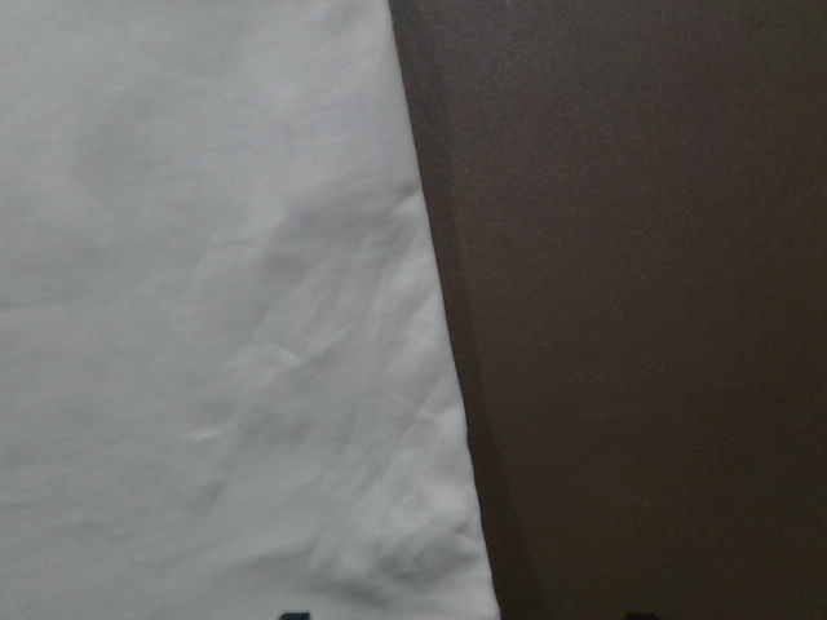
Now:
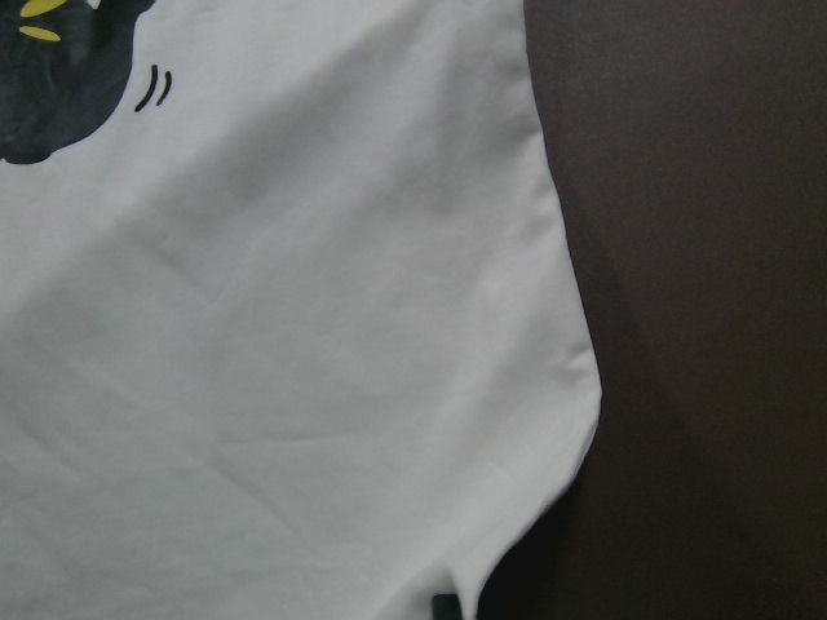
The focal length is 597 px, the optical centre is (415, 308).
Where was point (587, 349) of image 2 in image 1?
[413, 190]
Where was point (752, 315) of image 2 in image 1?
[630, 153]
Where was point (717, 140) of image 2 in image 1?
out of view
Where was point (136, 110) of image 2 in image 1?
out of view
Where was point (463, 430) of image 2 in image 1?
[232, 301]
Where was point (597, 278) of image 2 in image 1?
[433, 95]
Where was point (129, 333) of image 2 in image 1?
out of view
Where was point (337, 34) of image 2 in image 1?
out of view
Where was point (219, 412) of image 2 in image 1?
out of view
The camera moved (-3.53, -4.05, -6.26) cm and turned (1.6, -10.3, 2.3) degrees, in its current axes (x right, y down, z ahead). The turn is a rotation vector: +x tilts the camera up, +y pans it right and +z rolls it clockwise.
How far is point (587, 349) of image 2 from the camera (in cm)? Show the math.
In image 1: (413, 190)
Lens distortion: small
With the camera's turn undone = (413, 190) rotated by (-1.6, 10.3, -2.3) degrees = (517, 204)
Shift in y = 204 - 349 = -145 px
Pixels from centre = 204 - 308 = -104 px
Depth = (focal length × move down - pixels from centre × move ahead) / shift = (597 × (-4.05) - (-104) × (-6.26)) / (-145) = (-2417.85 - 651.04) / (-145) = -3068.89 / (-145) = 21.2 cm
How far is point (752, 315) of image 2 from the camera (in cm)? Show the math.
In image 1: (630, 153)
Lens distortion: small
With the camera's turn undone = (630, 153) rotated by (-1.6, 10.3, -2.3) degrees = (752, 147)
Shift in y = 147 - 315 = -168 px
Pixels from centre = 147 - 308 = -161 px
Depth = (focal length × move down - pixels from centre × move ahead) / shift = (597 × (-4.05) - (-161) × (-6.26)) / (-168) = (-2417.85 - 1007.86) / (-168) = -3425.71 / (-168) = 20.4 cm
